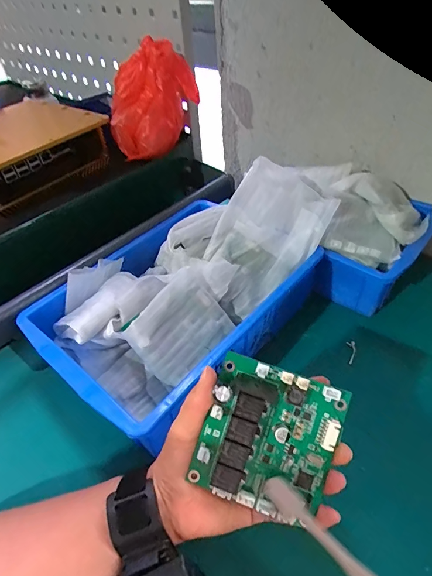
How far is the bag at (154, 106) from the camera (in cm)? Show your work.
Opposite edges: (149, 35), (149, 159)
Actual size ≈ 17.2 cm
Apparent size = 159 - 35 = 124 px
Focal length ≈ 360 px
Depth = focal length · actual size / apparent size = 360 · 17.2 / 124 = 49.9 cm
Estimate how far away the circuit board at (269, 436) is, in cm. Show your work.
Opposite edges: (290, 372), (246, 507)
Actual size ≈ 9.4 cm
Apparent size = √((290 - 246)² + (507 - 372)²) = 142 px
Depth = focal length · actual size / apparent size = 360 · 9.4 / 142 = 23.8 cm
